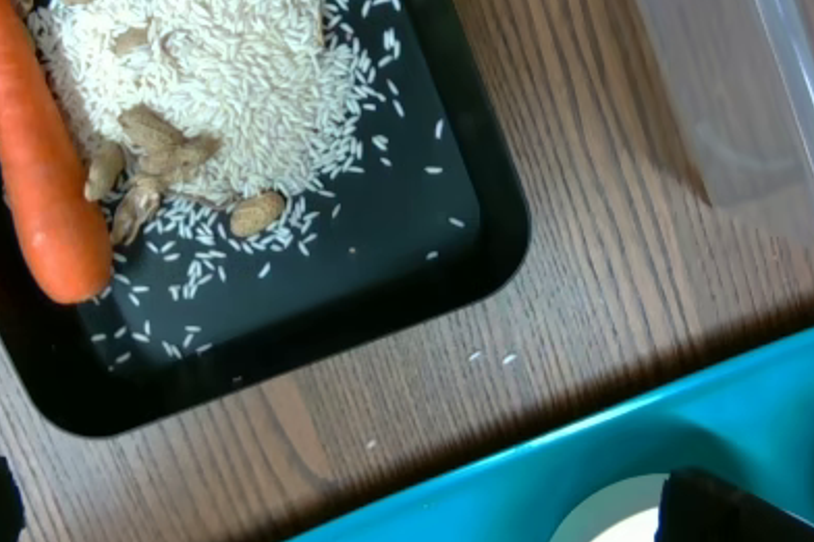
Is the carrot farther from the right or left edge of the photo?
right
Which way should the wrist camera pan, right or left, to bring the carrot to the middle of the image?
left
